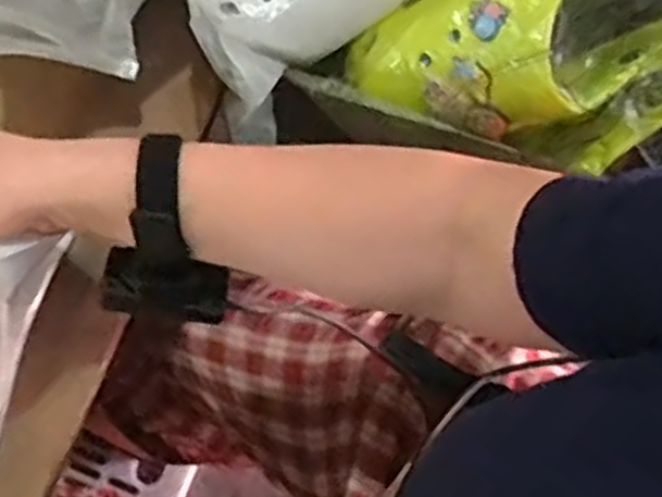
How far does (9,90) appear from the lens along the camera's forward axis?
1.925ft

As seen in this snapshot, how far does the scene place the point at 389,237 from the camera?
0.424 meters

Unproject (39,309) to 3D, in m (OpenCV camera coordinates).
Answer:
(-0.190, 0.039, 0.554)

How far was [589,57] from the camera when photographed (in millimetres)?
496

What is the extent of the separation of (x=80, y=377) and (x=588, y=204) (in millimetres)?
343

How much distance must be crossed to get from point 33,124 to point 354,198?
291mm

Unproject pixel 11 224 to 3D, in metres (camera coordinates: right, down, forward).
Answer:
(-0.165, -0.013, 0.433)

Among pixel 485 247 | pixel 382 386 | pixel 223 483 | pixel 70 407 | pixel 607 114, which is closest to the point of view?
pixel 485 247

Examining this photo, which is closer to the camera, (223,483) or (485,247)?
(485,247)

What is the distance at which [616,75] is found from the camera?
0.478 metres

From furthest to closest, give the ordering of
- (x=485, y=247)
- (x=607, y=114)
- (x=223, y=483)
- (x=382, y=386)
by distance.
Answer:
(x=223, y=483) → (x=382, y=386) → (x=607, y=114) → (x=485, y=247)

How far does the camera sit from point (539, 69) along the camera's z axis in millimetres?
459

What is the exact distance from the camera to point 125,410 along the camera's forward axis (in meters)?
0.953

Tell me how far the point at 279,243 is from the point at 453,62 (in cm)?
15.2

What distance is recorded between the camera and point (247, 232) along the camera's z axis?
429mm

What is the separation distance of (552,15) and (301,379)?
0.344 meters

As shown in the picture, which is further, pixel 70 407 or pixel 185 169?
pixel 70 407

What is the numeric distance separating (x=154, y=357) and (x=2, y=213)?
324mm

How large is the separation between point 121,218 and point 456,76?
206 mm

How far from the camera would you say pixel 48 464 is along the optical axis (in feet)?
1.752

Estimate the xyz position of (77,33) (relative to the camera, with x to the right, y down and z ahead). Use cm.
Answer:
(-16.5, -14.0, 54.1)

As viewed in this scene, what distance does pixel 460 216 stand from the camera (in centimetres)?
41.3

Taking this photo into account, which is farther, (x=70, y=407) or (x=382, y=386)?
(x=382, y=386)
